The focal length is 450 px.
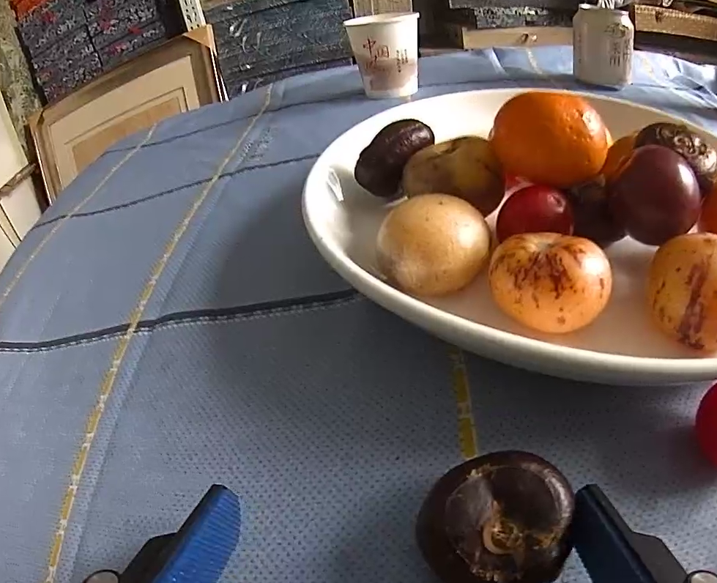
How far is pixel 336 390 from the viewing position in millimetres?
158

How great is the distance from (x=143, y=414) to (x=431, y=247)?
0.434 feet

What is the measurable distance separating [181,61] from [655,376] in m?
1.300

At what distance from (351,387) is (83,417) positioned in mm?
127

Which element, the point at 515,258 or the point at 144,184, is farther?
the point at 144,184

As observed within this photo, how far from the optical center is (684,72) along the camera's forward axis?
43.2 cm

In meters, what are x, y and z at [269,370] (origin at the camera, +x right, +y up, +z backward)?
(-0.035, -0.030, -0.173)

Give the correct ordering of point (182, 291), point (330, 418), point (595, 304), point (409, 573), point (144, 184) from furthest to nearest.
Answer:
1. point (144, 184)
2. point (182, 291)
3. point (330, 418)
4. point (595, 304)
5. point (409, 573)

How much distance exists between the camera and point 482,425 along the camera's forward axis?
13.5 cm

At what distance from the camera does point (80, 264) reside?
0.285 m

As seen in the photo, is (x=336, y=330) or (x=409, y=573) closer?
(x=409, y=573)

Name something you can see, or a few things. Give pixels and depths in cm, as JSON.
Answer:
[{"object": "white oval plate", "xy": [557, 357], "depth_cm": 10.4}, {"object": "dark brown round fruit", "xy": [495, 526], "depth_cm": 9.0}]

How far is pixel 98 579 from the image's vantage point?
6.4cm

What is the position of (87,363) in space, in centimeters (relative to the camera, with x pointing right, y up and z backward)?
(-14.1, -3.1, -20.1)

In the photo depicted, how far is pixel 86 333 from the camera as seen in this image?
22.1 centimetres

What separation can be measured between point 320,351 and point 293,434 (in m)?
0.038

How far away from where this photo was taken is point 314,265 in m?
0.219

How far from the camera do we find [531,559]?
85 mm
